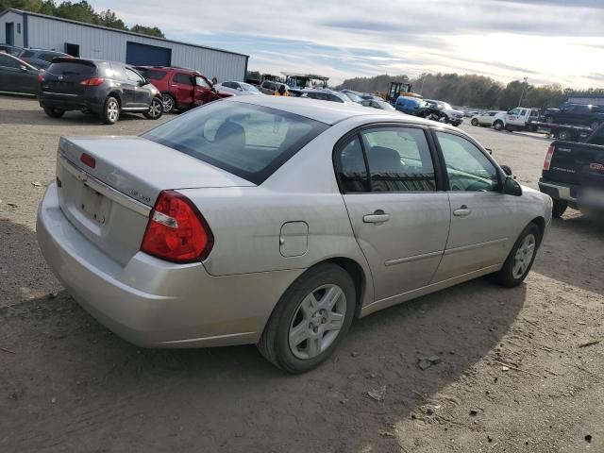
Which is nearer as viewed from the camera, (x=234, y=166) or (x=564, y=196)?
(x=234, y=166)

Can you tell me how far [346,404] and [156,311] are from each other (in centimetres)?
125

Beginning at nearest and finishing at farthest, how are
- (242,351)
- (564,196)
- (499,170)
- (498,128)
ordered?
(242,351) < (499,170) < (564,196) < (498,128)

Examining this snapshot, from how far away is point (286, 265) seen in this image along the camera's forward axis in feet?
8.96

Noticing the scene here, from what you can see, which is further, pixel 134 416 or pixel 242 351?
pixel 242 351

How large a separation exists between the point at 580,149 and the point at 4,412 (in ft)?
25.9

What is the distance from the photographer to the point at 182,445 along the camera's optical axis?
8.08 ft

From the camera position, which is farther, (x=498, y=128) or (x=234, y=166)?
(x=498, y=128)

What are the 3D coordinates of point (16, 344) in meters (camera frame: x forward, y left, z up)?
(3.08, 1.73, -0.72)

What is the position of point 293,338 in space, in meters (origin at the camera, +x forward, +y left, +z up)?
(3.00, 0.05, -0.66)

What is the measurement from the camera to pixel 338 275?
121 inches

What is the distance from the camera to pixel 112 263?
104 inches

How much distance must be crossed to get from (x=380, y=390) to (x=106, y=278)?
1.74 m

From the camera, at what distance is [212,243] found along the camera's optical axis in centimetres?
245

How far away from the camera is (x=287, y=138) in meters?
3.14

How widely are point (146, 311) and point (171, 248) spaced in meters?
0.32

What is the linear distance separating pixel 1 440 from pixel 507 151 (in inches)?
836

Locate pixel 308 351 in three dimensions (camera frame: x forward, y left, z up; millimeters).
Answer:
(3143, -38, -771)

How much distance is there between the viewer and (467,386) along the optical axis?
10.8 ft

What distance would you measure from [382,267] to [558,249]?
14.6 feet

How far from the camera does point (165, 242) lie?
2434 mm

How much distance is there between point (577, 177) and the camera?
7711 millimetres

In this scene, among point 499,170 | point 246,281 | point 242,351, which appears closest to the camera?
point 246,281
